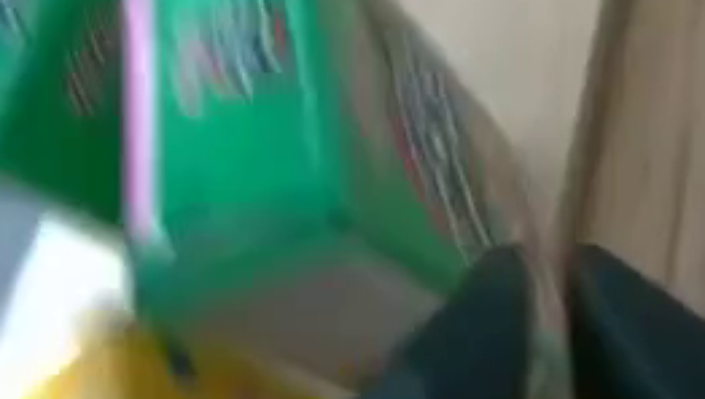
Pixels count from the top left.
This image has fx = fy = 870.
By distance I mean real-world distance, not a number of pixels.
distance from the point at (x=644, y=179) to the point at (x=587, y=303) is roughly 20.4 cm
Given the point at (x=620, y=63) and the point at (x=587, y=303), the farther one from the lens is the point at (x=620, y=63).
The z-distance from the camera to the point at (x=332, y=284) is 13.9 cm.
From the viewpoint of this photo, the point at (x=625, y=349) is 7.6 cm away.
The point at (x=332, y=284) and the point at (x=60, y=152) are 6.4 cm apart.
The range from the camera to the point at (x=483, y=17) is 27.6 cm.
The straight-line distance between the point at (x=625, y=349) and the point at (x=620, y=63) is 24.0 cm.
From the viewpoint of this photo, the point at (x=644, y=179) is 27.7 cm away.
